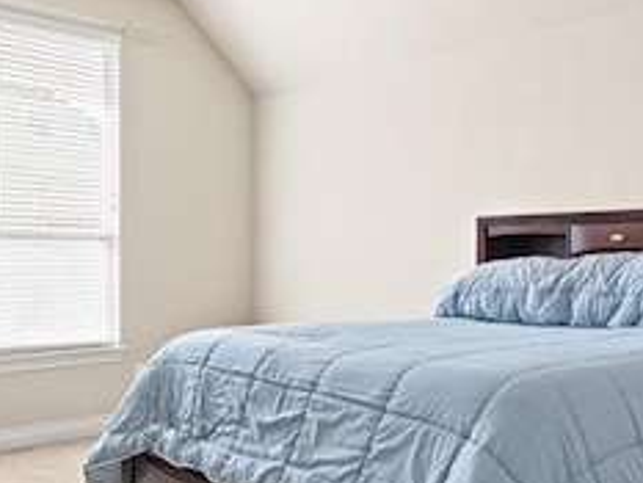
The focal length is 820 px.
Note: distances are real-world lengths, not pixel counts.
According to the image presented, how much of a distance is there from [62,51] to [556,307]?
319 centimetres

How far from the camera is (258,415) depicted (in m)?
2.10

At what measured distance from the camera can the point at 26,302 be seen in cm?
458

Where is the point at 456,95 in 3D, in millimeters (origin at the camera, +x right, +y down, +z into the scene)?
(724, -778, 4512)

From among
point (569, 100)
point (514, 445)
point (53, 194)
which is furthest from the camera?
point (53, 194)

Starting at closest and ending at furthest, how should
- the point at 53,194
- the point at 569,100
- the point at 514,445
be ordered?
the point at 514,445 → the point at 569,100 → the point at 53,194

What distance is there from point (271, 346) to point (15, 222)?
2839mm

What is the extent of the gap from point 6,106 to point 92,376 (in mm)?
1622

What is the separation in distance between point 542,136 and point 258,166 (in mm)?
2209

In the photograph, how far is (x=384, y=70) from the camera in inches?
193

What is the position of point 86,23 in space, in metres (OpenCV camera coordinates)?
(-1.37, -1.25, 4.82)

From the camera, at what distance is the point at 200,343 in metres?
2.42

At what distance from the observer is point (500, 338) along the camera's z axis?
2630 millimetres

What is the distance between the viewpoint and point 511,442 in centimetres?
159

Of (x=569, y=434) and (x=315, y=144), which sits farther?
(x=315, y=144)

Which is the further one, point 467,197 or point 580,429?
point 467,197

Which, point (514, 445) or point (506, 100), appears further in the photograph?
point (506, 100)

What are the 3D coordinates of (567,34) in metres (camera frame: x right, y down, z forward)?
(1.17, -0.98, 4.02)

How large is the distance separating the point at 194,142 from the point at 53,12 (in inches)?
46.7

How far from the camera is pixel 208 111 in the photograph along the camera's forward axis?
5.48m

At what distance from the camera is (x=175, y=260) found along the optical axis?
207 inches

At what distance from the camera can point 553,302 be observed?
3.20 m

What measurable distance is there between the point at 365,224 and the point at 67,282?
1.81 meters
